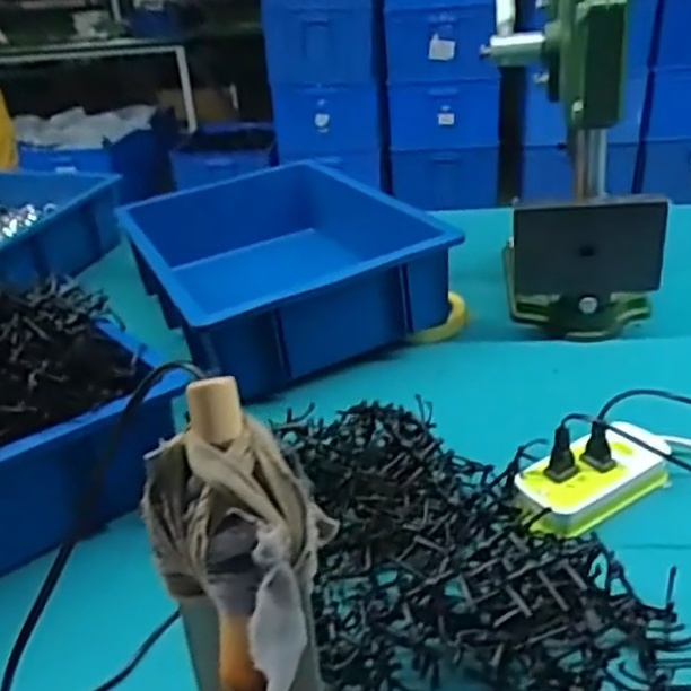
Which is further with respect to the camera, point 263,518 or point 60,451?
point 60,451

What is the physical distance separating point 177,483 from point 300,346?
0.501m

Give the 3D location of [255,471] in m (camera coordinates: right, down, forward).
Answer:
(-0.033, 0.047, 0.275)

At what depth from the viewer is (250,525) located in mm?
266

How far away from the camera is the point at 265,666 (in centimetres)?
26.8

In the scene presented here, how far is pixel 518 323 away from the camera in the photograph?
2.901 ft

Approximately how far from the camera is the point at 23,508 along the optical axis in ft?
1.934

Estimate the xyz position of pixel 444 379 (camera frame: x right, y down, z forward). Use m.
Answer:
(0.107, 0.037, 0.801)

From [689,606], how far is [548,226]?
428 millimetres

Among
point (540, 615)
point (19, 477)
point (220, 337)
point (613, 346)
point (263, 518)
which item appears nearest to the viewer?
point (263, 518)

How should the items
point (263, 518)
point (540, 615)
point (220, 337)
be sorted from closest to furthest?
point (263, 518) → point (540, 615) → point (220, 337)

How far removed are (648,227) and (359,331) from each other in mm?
320

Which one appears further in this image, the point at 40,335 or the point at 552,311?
the point at 552,311

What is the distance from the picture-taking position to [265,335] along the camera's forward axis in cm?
75.0

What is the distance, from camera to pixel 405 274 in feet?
2.596

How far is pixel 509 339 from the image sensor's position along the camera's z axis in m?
0.873

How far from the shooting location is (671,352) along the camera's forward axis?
79.3cm

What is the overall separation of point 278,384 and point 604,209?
0.387m

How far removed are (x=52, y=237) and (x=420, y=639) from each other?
874 millimetres

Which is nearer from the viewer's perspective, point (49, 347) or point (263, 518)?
point (263, 518)

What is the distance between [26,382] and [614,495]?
0.476m

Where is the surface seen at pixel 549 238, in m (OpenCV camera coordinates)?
(0.225, -0.118, 0.814)

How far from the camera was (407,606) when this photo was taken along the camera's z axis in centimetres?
46.4
